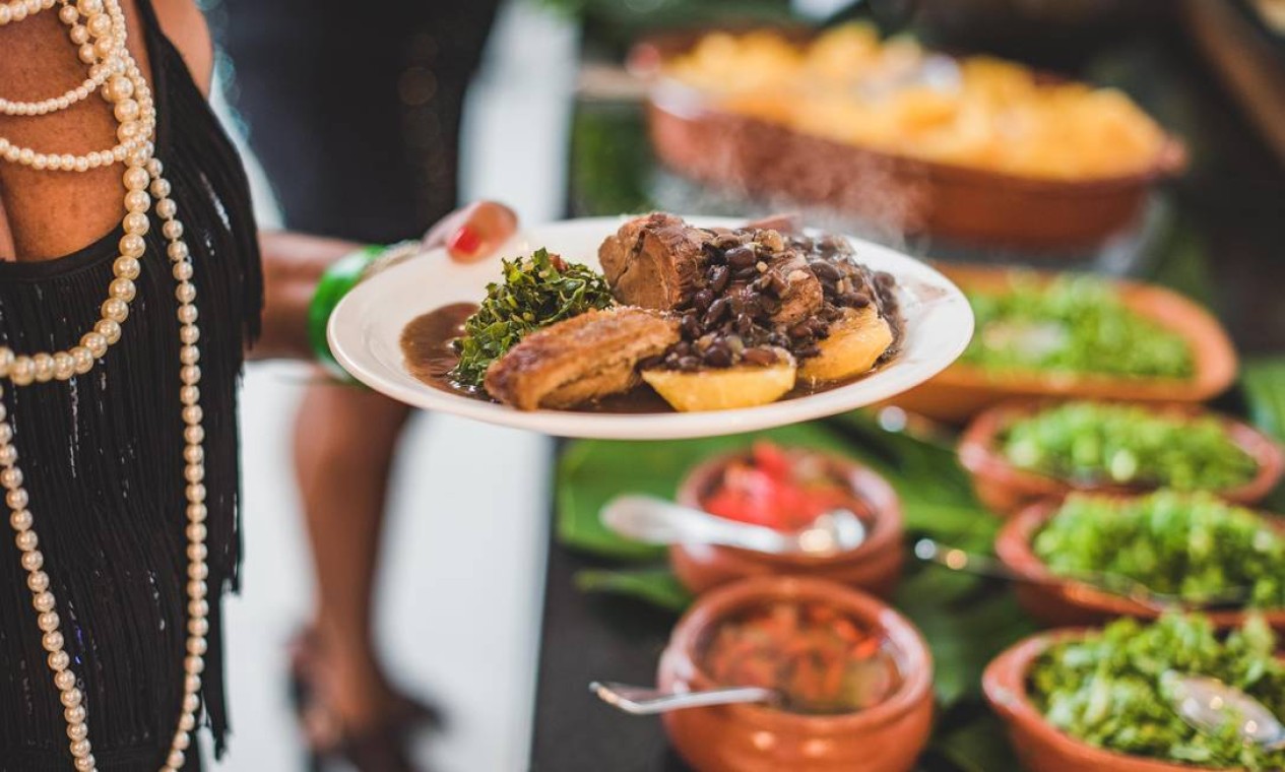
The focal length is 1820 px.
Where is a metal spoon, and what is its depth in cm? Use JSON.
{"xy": [1077, 577], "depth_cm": 95.8}
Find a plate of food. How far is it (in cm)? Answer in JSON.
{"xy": [653, 326], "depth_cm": 73.8}
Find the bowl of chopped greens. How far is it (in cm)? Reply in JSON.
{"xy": [1075, 343], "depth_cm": 127.6}
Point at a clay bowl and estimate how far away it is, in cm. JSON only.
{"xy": [884, 173], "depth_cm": 143.4}
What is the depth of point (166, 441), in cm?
78.6
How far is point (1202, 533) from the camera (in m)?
0.978
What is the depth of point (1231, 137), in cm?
170.7
